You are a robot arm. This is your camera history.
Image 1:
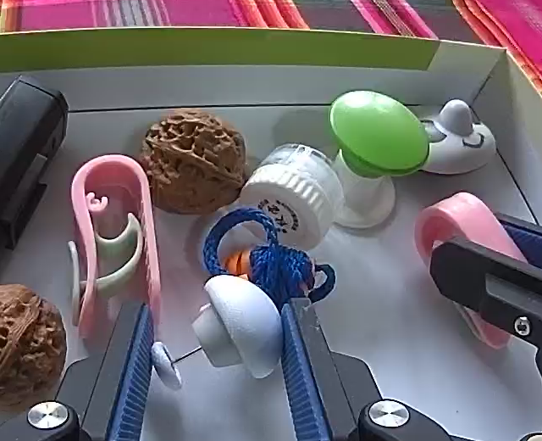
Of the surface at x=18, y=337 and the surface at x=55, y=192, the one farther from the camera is the surface at x=55, y=192.
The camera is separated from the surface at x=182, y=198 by 0.143 meters.
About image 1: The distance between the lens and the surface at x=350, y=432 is 0.079 meters.
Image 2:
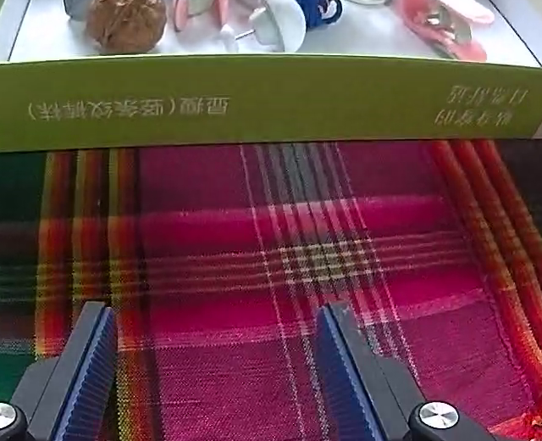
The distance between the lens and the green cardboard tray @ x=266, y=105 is 0.153 meters.
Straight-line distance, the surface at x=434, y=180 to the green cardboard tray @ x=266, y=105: 0.063 meters.
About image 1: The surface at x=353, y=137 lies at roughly 0.149 meters from the camera.
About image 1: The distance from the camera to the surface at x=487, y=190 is 0.195 meters.
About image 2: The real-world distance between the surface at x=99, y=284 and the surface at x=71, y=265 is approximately 0.010 meters.
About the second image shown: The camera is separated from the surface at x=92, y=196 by 0.149 meters.
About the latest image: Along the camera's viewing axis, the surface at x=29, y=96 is 0.133 meters out.
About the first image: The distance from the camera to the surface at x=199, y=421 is 0.124 meters.
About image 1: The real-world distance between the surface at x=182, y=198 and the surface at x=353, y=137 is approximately 0.052 meters.
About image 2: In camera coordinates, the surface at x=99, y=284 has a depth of 0.133 meters.
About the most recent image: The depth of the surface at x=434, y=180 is 0.171 meters.
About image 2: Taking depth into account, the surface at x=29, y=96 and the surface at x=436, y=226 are 0.129 meters apart.
